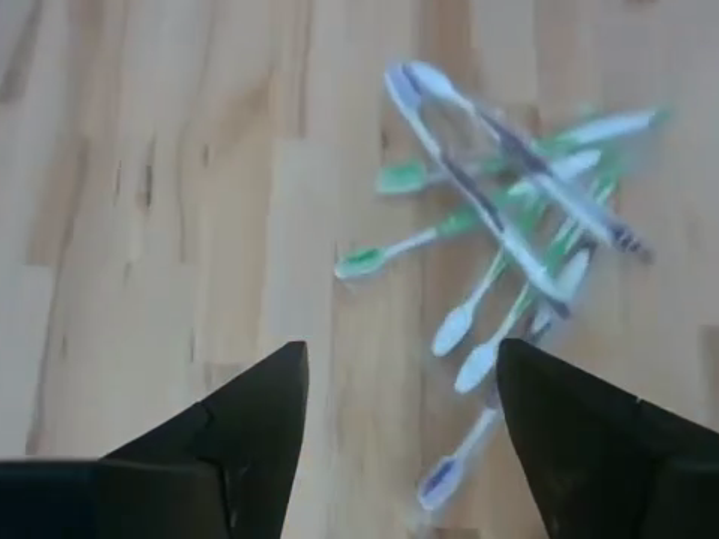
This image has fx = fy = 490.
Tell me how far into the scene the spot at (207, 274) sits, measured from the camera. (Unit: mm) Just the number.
305
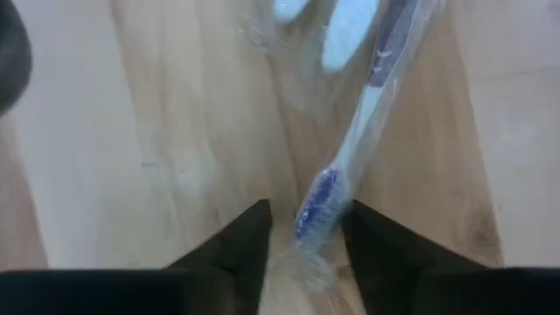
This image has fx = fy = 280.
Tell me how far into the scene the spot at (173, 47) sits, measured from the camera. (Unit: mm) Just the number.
107
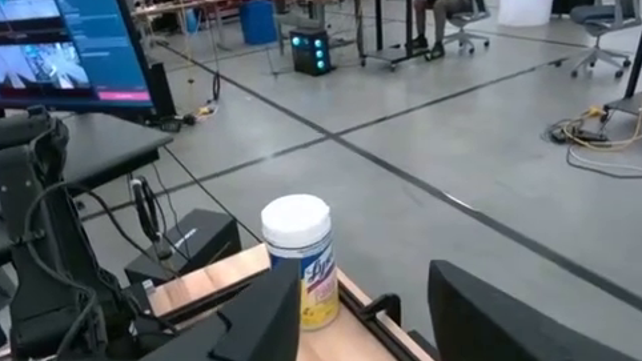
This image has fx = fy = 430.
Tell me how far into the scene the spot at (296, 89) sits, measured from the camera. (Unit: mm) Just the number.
4856
